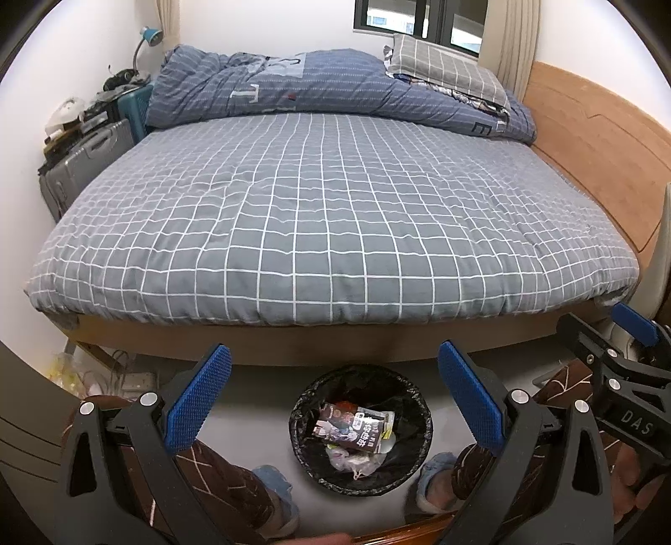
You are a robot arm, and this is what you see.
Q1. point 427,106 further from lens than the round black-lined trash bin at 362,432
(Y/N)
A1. Y

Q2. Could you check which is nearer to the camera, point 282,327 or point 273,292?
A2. point 273,292

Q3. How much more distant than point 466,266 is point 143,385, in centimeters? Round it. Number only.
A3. 26

